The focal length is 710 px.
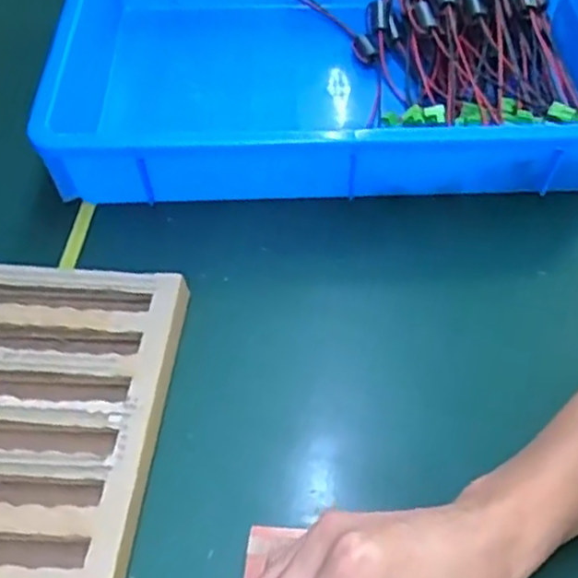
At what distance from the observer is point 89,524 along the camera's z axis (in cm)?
37.7

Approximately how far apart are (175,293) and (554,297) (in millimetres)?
283

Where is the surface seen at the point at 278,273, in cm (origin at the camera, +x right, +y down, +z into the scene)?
(-0.7, -1.1, 51.0)

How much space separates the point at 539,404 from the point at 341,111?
0.949 ft

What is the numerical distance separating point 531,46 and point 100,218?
1.217 feet

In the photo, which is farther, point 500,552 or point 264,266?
point 264,266

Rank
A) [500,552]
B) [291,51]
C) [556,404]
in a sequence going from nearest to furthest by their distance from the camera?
[500,552] → [556,404] → [291,51]

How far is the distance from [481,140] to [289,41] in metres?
0.250

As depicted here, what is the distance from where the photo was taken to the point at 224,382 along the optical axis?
0.457 metres

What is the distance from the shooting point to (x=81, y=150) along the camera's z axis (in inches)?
18.50

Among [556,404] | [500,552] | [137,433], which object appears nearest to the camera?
[500,552]

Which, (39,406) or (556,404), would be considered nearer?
(39,406)

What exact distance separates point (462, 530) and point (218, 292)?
240mm

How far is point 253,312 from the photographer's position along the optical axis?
1.614 ft

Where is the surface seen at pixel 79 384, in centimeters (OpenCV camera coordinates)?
(-12.5, 5.7, 43.6)

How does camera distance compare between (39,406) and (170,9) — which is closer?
(39,406)

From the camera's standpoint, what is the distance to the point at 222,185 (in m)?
0.511

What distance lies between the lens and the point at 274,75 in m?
0.621

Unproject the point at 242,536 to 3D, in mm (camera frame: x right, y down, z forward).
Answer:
(-25, 136, 396)

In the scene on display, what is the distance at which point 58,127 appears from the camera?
1.529ft

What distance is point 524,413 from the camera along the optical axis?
19.47 inches

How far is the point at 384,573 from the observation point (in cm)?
29.6

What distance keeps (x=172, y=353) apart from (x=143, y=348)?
1.8cm
